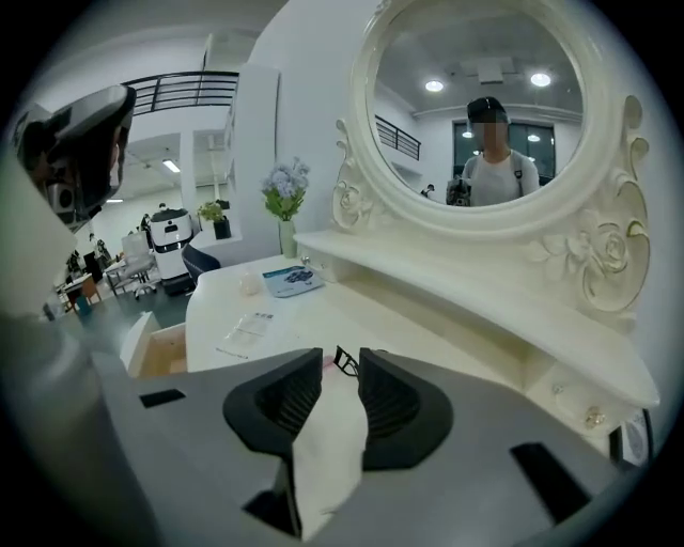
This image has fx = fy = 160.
Camera distance of the surface at 425,270?
[A] 215 millimetres
[B] 433 millimetres
[A] 215 millimetres
which one closer to camera, the surface at 219,140 or the surface at 228,228?
[A] the surface at 219,140
[B] the surface at 228,228
[B] the surface at 228,228
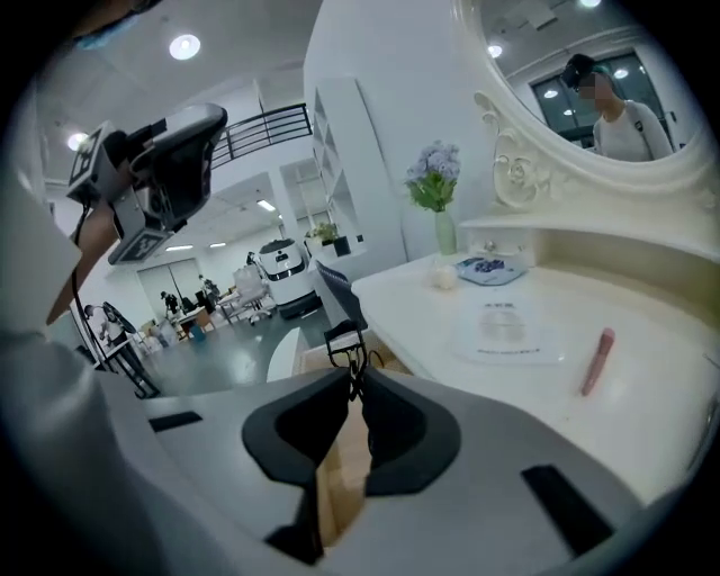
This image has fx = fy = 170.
Camera distance of the paper card at 504,332?
[A] 144 millimetres
[B] 262 millimetres
[A] 144 millimetres
which one closer to camera, the surface at 339,138 or the surface at 307,297?
[A] the surface at 339,138
[B] the surface at 307,297
[A] the surface at 339,138
